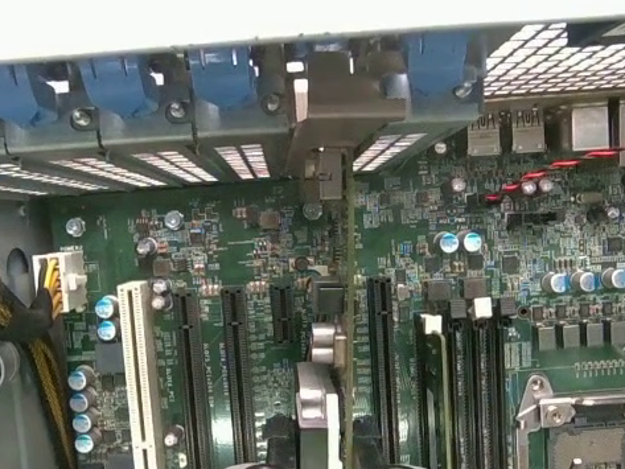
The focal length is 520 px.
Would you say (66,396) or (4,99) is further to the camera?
(66,396)

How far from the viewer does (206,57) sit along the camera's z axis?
0.096m

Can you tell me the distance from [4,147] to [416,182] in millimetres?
158

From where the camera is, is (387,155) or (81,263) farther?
(81,263)

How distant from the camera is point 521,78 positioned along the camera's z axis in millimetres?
168

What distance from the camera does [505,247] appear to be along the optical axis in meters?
0.225

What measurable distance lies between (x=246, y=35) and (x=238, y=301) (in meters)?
0.158

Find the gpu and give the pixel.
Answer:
(319, 414)

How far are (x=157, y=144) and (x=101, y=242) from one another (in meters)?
0.117

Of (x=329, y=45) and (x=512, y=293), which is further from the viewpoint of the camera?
(x=512, y=293)

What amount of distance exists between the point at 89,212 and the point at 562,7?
19.4 cm

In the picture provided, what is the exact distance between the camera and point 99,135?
0.365ft

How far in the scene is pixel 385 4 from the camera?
7.1 cm

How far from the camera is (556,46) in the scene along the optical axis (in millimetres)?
139

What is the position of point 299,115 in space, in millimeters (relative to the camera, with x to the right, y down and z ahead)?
(-3, -25, 112)

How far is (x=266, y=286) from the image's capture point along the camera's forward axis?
0.221 metres

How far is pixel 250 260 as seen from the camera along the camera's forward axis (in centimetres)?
22.0

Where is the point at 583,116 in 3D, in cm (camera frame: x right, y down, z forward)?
(10.1, -4.4, 19.9)
